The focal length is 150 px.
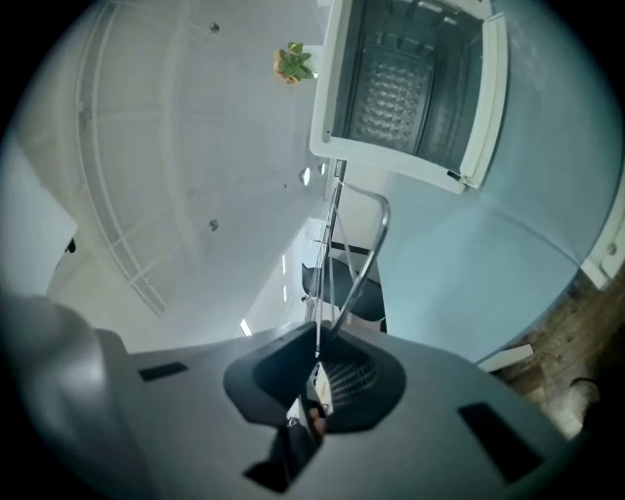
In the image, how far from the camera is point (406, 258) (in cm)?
37.9

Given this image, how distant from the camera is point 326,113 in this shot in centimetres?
15.8

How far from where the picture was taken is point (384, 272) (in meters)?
0.533

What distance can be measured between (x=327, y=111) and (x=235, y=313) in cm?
272.0

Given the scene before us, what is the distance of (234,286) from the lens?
249.4 centimetres

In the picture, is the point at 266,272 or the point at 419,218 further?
the point at 266,272

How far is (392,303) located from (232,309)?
2572 mm

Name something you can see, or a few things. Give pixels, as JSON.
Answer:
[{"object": "wire", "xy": [356, 263]}]

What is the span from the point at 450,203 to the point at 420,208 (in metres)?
0.125

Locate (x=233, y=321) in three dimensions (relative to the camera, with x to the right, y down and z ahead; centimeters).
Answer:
(-134.4, 116.8, 202.2)

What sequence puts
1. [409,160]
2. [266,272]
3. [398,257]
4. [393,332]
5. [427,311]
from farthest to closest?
[266,272] → [398,257] → [393,332] → [427,311] → [409,160]

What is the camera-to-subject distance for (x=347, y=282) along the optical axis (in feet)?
3.093

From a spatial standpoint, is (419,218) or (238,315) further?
(238,315)

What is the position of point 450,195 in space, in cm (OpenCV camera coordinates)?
(26.7, -10.7, 22.7)

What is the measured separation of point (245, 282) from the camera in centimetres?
264.3

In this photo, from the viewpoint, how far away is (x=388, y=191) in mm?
669

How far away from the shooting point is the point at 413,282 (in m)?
0.314

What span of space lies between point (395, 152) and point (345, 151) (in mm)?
71
